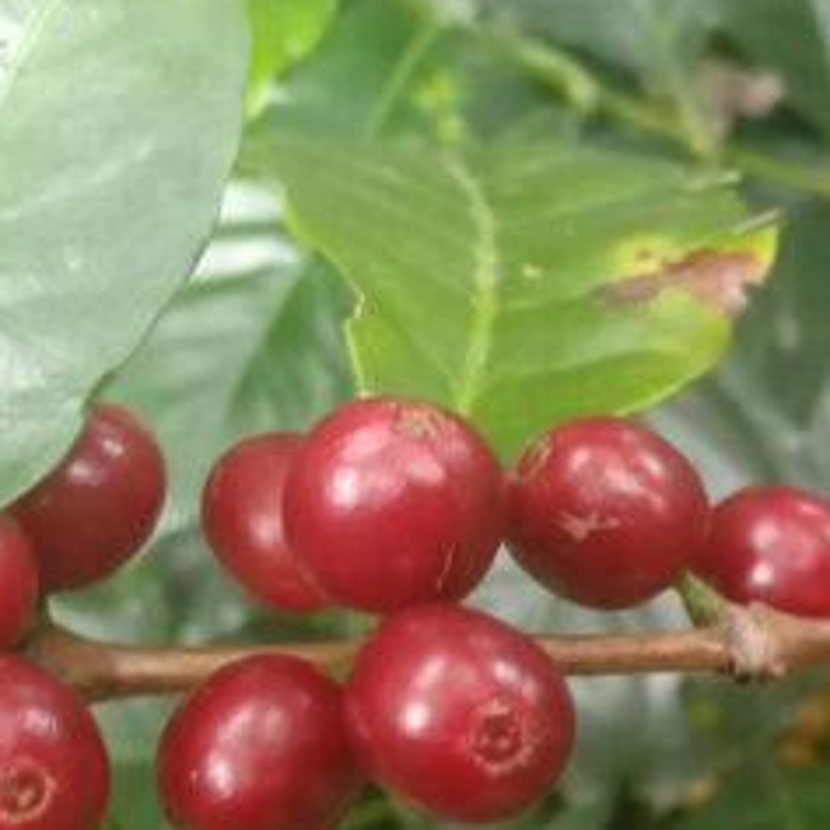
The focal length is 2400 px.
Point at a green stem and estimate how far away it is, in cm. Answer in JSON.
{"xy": [663, 113], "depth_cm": 27.6}
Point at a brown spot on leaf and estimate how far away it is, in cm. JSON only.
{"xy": [695, 278], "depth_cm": 19.0}
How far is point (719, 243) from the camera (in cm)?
19.2
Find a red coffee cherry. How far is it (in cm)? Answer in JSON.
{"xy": [460, 712], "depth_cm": 14.9}
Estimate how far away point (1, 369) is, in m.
0.158
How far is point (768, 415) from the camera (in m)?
0.237
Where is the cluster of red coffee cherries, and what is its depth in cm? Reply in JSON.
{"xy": [358, 555], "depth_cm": 15.5}
